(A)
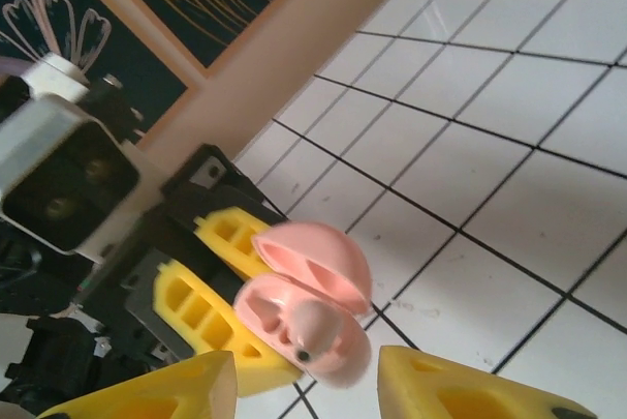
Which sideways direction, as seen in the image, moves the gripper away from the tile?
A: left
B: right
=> A
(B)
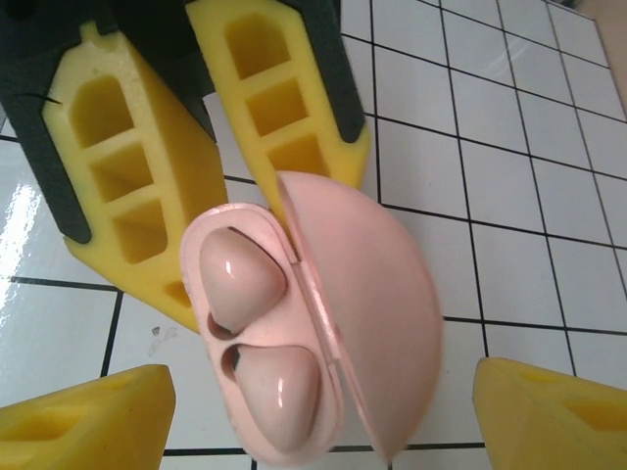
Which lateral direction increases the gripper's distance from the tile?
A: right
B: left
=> B
